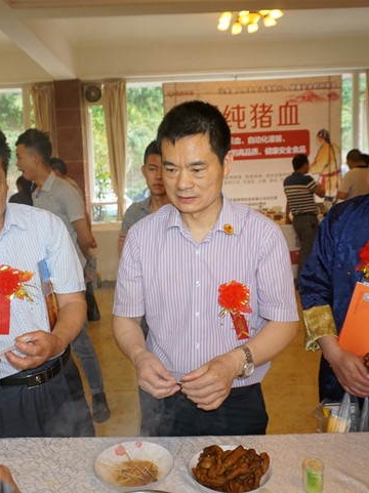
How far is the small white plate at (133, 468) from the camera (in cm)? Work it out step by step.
Edge pixels: (93, 469), (173, 459)
Real size ≈ 21.6 cm
Apparent size = √((173 − 93)² + (469 − 459)²) = 81 px
Focal length ≈ 450 px
Distance = focal length × real size ÷ apparent size = 450 × 21.6 ÷ 81 = 120.0 cm
